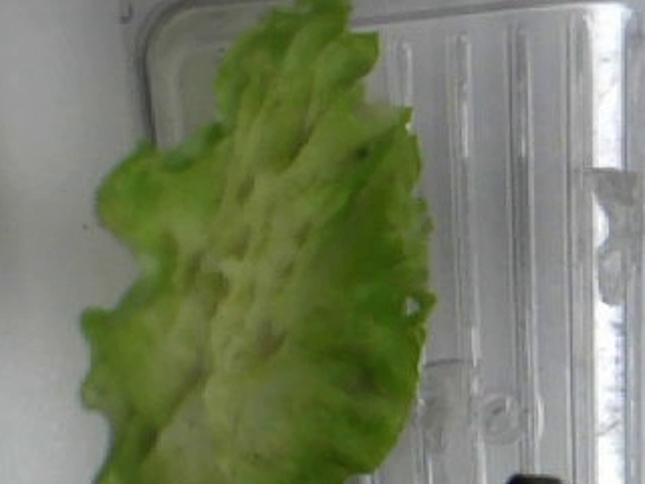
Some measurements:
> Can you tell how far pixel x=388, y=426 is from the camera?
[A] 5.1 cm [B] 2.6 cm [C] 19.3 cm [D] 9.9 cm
[C]
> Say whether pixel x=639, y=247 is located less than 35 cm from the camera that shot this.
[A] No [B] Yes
[B]
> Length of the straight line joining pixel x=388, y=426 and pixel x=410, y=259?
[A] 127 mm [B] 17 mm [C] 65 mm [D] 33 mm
[D]
